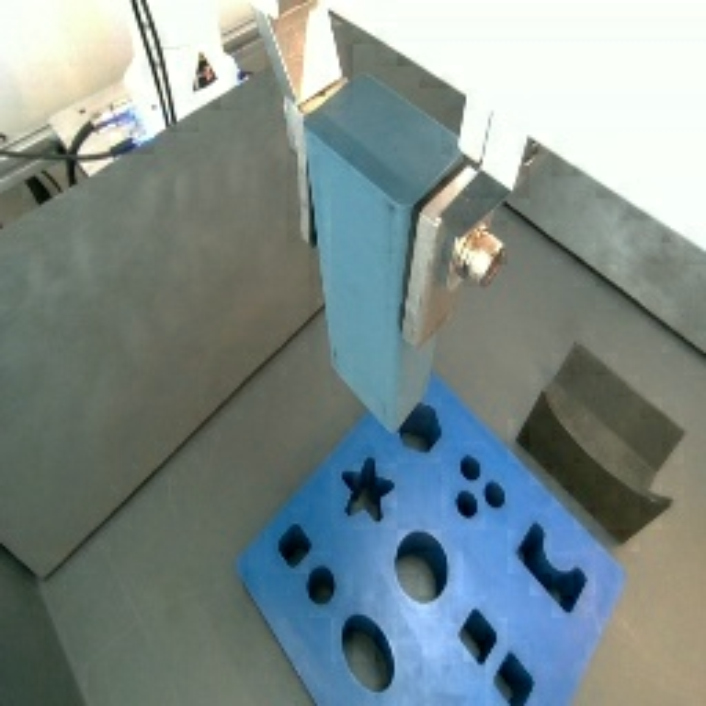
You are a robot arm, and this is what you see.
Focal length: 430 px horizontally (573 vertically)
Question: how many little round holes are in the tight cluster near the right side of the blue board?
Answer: three holes

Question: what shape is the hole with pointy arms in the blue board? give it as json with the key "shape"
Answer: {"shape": "star"}

Question: is the block at [373, 249] behind the board at [428, 566] depth-wise
Yes or no?
Answer: no

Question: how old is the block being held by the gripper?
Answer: i can't tell how old the block is from a photo.

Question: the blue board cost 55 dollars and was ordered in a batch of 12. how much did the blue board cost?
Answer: the blue board cost 55 dollars.

